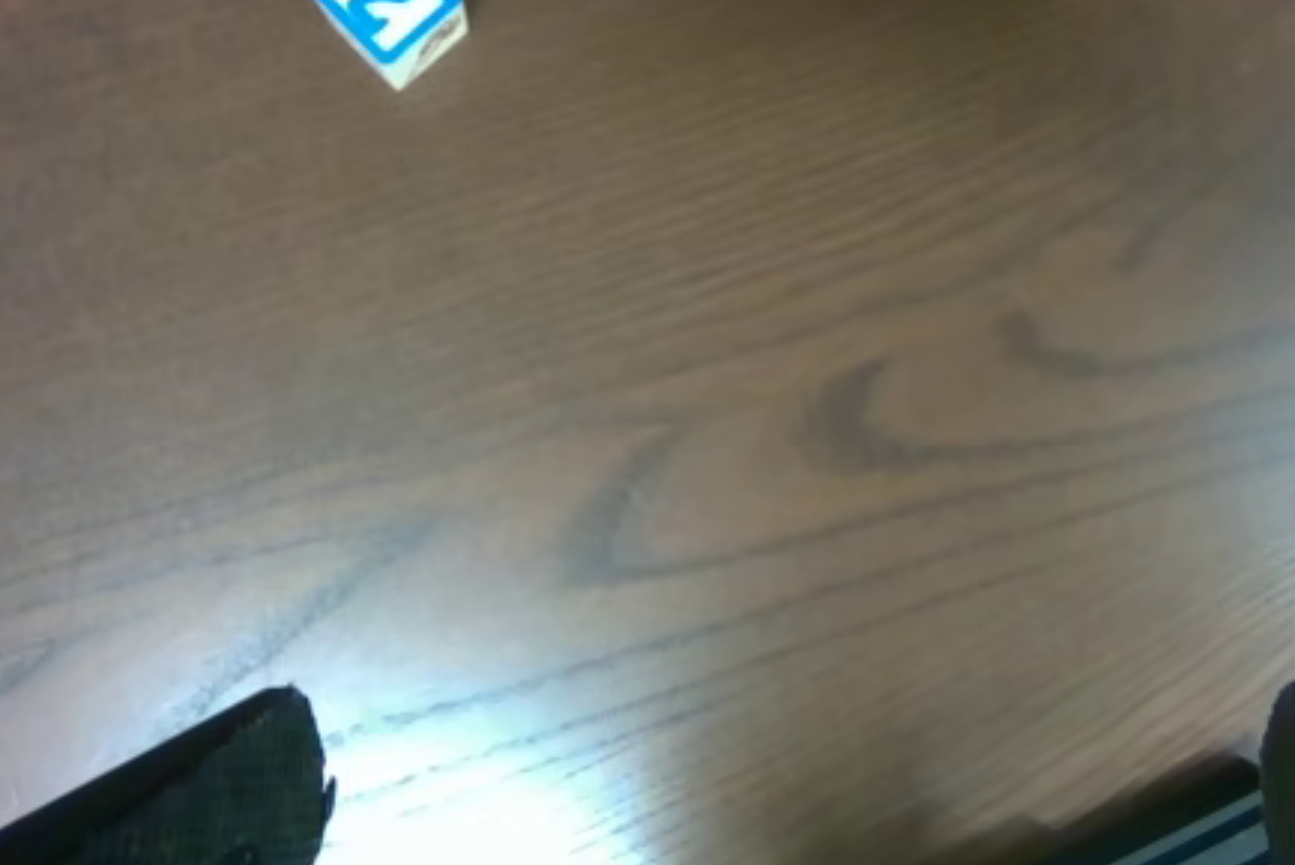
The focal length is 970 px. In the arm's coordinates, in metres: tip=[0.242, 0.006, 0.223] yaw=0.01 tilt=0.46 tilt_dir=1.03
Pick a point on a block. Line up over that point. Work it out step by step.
Block: at (390, 4)
Spot straight below the gripper: (603, 484)
Gap right in the picture ≈ -0.061 m
Gap up in the picture ≈ 0.139 m
Picture right, in the arm's axes = (cos(yaw), sin(yaw)) = (cos(0.01), sin(0.01)) = (1.000, 0.010)
Picture up, in the arm's axes = (-sin(yaw), cos(yaw)) = (-0.010, 1.000)
Move = gap right × picture right + gap up × picture up = -0.061 × (1.000, 0.010) + 0.139 × (-0.010, 1.000) = (-0.062, 0.138) m
Goal = tip + move = (0.242, 0.006) + (-0.062, 0.138) = (0.180, 0.144) m
Length of the move = √((-0.062)² + 0.138²) = 0.151 m
Already lined up (within 0.02 m)? 0.151 ≥ 0.02, so no
